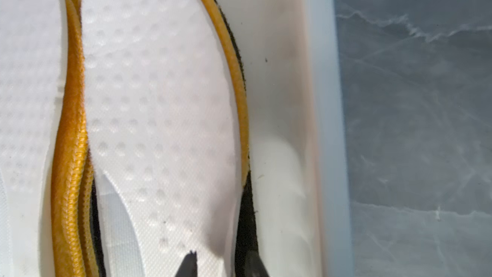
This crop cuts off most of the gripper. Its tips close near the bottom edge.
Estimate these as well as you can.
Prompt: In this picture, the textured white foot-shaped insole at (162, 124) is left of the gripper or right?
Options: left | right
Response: left

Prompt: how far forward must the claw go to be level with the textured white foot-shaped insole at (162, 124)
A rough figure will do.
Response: 4 centimeters

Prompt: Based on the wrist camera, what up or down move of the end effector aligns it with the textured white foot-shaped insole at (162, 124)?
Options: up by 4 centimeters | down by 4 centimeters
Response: up by 4 centimeters

